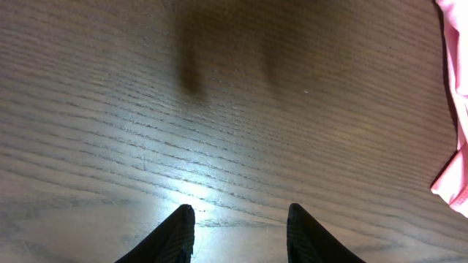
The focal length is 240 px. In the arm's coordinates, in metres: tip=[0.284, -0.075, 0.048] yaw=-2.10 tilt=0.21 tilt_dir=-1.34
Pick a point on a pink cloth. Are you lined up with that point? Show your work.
Pink cloth: pixel (450, 185)
Spot straight below the gripper: (220, 155)
Error right in the picture ≈ 0.183 m
Error up in the picture ≈ -0.033 m
Picture right, in the arm's axes = (cos(yaw), sin(yaw)) = (cos(-2.10), sin(-2.10)) = (-0.505, -0.863)
Picture up, in the arm's axes = (-sin(yaw), cos(yaw)) = (0.863, -0.505)
Move = error right × picture right + error up × picture up = 0.183 × (-0.505, -0.863) + (-0.033) × (0.863, -0.505) = (-0.121, -0.141) m
Target = tip + move = (0.284, -0.075) + (-0.121, -0.141) = (0.163, -0.216) m
Distance to move = √((-0.121)² + (-0.141)²) = 0.186 m
Lined up (within 0.02 m)? 0.186 ≥ 0.02, so no
